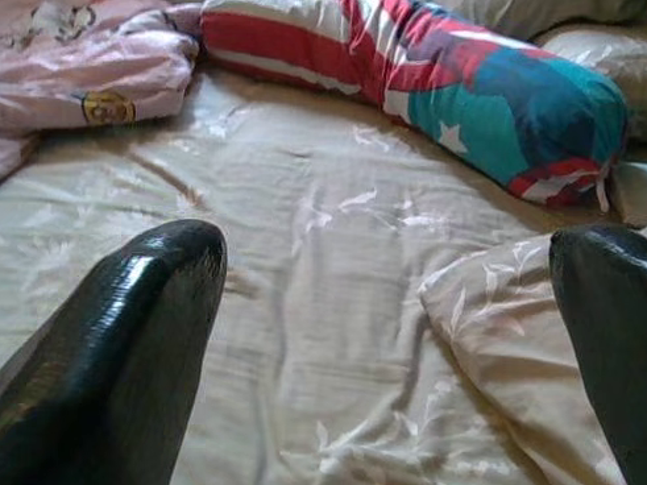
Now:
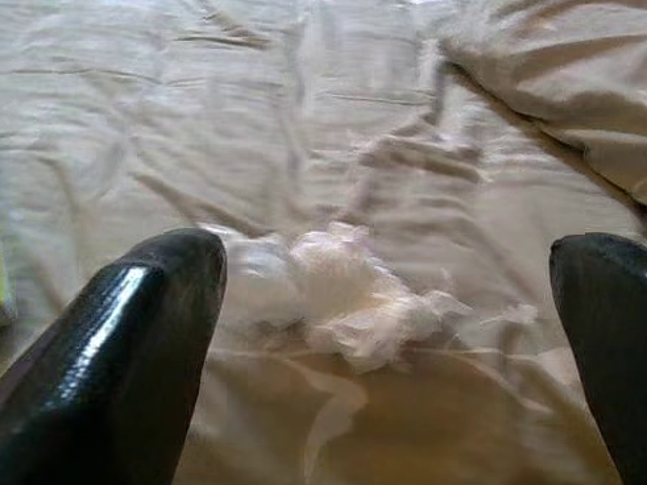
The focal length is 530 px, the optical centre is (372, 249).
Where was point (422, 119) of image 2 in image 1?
[392, 408]
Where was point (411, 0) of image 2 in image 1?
[404, 220]
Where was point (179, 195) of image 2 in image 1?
out of view
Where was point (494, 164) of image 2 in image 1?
[456, 474]
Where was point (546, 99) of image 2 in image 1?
[511, 413]
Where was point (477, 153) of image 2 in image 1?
[440, 459]
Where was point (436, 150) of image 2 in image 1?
[398, 463]
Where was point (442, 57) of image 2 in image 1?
[423, 309]
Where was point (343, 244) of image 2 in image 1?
out of view
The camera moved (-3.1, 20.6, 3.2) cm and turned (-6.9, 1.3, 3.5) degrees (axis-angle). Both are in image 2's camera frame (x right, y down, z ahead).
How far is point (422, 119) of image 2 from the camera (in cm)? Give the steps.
In image 1: (392, 408)
Lens distortion: small
Corrected for the turn = (392, 408) rotated by (6.9, -1.3, -3.5) degrees = (387, 339)
Disparity in y = 339 − 119 = 220 px
Pixels from centre = 339 − 249 = 90 px
Depth = (focal length × move down − pixels from centre × move ahead) ÷ disparity = (530 × 20.6 − 90 × 3.2) ÷ 220 = (10918 − 288) ÷ 220 = 10630 ÷ 220 = 48.3 cm
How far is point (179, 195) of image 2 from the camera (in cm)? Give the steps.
In image 1: out of view, so can't triangulate
Depth by eye ≈ 37.5 cm
